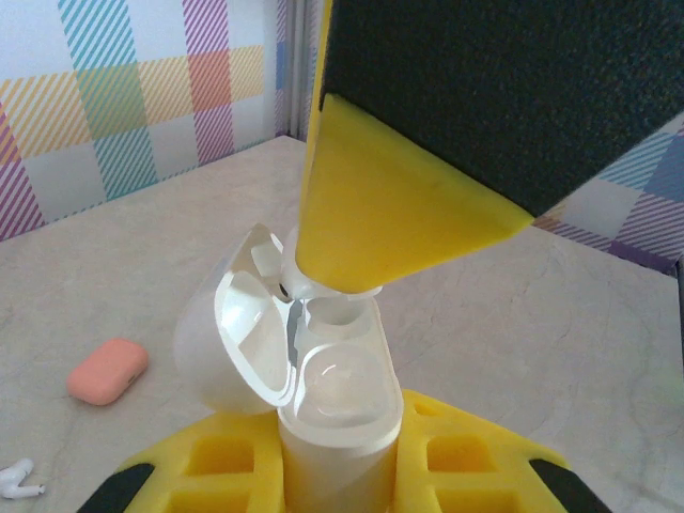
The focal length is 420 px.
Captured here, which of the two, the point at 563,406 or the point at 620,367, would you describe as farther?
the point at 620,367

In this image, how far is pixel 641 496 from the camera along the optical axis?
12.71 inches

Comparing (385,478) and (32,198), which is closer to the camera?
(385,478)

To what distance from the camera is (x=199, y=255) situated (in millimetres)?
508

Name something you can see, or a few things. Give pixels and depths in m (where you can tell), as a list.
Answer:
- pink case [107, 371]: 0.339 m
- loose bud [13, 484]
- white case [340, 401]: 0.070 m

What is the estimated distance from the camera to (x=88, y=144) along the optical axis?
1.820ft

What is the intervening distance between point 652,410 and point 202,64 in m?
0.734

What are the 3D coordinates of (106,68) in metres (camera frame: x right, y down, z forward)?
(-0.298, -0.245, 0.539)

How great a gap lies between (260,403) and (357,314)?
0.109 feet

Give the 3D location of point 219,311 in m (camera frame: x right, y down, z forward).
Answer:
(-0.017, 0.008, 0.061)

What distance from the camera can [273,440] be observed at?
2.60 inches

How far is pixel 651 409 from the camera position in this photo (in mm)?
391

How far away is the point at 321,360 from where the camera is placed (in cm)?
7.8

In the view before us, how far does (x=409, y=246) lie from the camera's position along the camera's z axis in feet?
0.221

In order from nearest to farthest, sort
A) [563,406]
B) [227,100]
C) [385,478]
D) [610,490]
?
1. [385,478]
2. [610,490]
3. [563,406]
4. [227,100]

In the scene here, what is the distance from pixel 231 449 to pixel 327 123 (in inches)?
2.09

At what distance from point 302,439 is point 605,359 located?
18.98 inches

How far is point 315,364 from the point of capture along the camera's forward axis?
77mm
